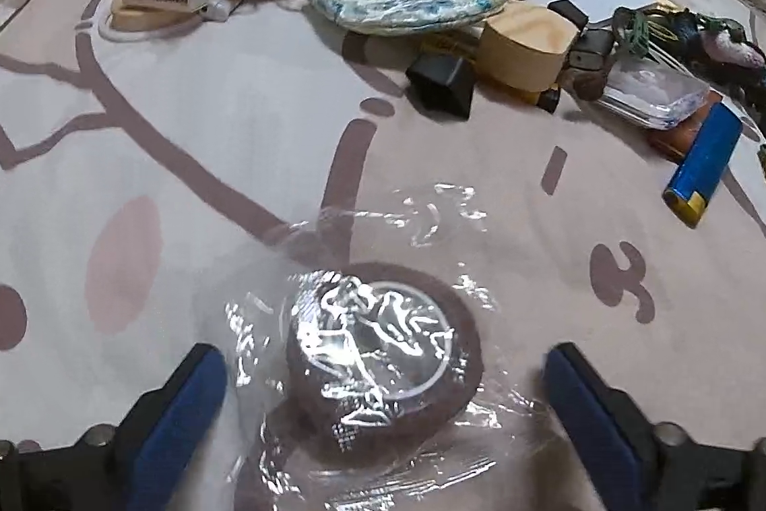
Depth to the blue lighter, please. Answer in cm.
about 16.1 centimeters
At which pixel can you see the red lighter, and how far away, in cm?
not in view
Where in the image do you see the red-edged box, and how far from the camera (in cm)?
no red-edged box in view
Where in the image do you see a pink patterned bedspread, and how far from the camera (in cm)?
column 48, row 148, 13.8 centimeters
